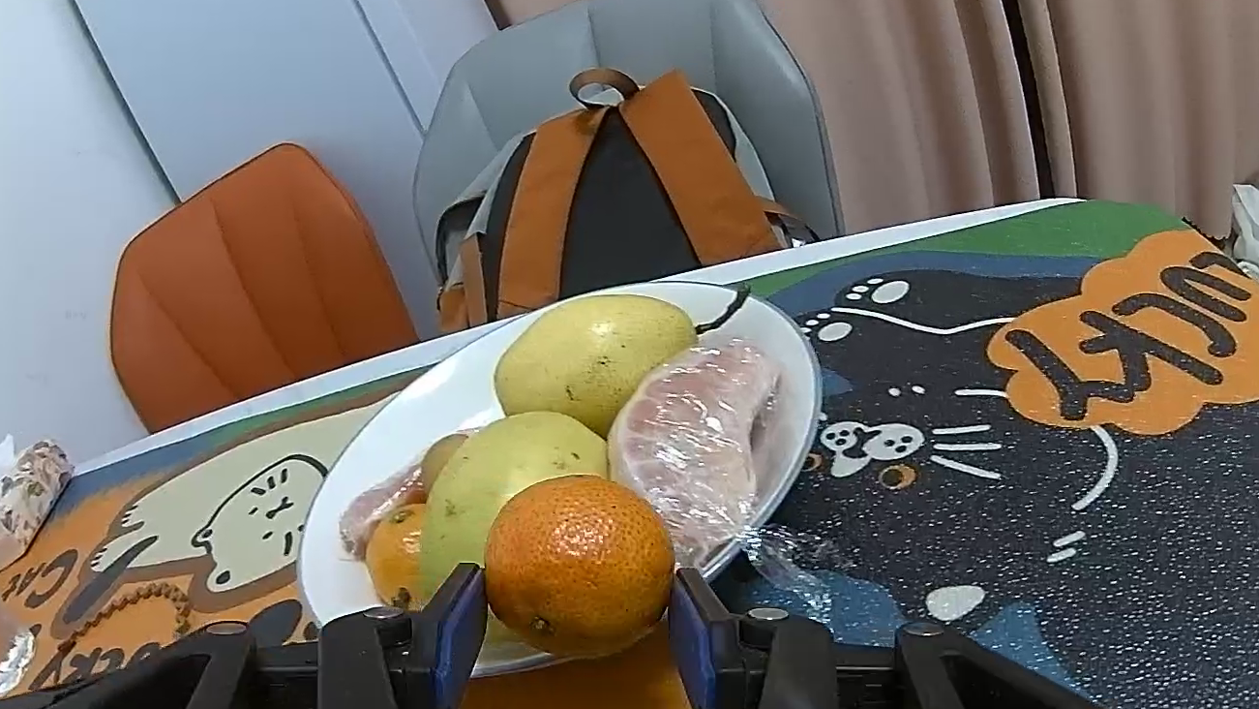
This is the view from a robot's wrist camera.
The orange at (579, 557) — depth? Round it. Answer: 5 inches
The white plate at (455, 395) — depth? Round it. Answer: 13 inches
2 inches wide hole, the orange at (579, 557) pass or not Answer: yep
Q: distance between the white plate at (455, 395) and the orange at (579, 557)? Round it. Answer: 8 inches
